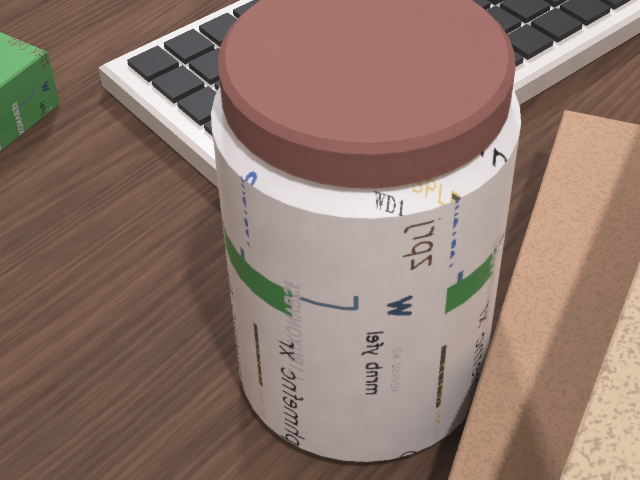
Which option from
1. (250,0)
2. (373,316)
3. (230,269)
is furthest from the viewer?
(250,0)

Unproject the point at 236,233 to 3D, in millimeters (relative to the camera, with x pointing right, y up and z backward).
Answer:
(-23, 2, -308)

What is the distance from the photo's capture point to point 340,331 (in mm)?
308

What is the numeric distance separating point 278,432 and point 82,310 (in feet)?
0.310

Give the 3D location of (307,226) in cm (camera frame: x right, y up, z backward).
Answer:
(-0.3, 0.3, -28.2)

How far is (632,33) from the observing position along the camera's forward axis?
0.512m

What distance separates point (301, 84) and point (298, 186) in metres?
0.026

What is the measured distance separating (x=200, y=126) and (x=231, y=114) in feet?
0.574

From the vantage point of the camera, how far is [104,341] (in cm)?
39.7

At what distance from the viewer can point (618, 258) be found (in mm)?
371

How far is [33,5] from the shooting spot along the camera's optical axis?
544mm

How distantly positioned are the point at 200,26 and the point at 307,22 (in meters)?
0.210

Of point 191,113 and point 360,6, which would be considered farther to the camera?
point 191,113

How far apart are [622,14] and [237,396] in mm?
259

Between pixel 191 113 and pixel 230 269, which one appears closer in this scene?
pixel 230 269

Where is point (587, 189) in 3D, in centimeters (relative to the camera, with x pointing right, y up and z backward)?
(9.4, 1.8, -39.5)

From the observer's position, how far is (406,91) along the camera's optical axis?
27.8 centimetres

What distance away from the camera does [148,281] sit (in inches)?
16.42

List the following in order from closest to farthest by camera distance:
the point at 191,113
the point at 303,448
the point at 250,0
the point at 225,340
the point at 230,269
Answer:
1. the point at 230,269
2. the point at 303,448
3. the point at 225,340
4. the point at 191,113
5. the point at 250,0

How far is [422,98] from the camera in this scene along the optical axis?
0.276 m

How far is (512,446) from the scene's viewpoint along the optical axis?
32.1cm

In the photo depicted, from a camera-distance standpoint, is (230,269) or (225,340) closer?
(230,269)

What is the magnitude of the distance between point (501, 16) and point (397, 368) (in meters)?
0.234
